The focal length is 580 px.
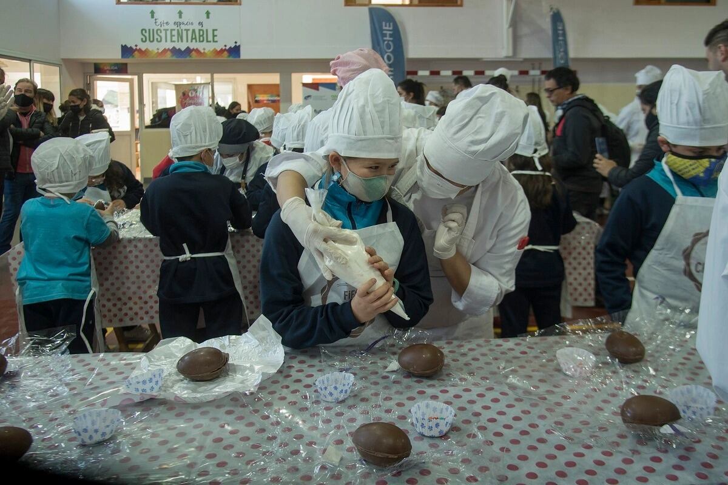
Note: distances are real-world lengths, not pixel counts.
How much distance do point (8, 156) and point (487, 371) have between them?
18.7 ft

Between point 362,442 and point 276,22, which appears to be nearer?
point 362,442

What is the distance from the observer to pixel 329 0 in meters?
10.8

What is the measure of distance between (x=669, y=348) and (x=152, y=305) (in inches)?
114

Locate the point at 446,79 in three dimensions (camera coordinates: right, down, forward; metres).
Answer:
(1.57, -3.13, 11.02)

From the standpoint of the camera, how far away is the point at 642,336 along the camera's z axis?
5.76 ft

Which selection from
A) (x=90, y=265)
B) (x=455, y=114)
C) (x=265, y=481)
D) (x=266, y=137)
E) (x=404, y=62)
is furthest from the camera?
(x=404, y=62)

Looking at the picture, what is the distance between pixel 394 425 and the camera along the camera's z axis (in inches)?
47.1

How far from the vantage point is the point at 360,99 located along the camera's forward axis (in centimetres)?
166

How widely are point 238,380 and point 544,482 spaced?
2.54 feet

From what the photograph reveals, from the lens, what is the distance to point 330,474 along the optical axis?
110cm

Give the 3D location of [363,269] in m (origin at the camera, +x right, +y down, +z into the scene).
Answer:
(0.00, 0.07, 1.53)

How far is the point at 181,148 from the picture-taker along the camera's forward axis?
3.13 metres

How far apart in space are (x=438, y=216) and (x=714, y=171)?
40.3 inches

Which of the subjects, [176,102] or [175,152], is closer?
[175,152]

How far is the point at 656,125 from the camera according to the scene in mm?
3857

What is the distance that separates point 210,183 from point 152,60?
9010 mm

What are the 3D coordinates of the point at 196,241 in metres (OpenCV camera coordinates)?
(-0.87, 0.00, 2.99)

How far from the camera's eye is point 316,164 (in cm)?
195

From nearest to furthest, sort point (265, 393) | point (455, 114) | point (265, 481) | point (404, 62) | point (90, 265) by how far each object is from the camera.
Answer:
point (265, 481), point (265, 393), point (455, 114), point (90, 265), point (404, 62)

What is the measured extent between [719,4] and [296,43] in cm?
805

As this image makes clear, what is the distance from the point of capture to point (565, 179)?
14.9ft

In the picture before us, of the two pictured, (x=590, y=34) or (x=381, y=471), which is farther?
(x=590, y=34)
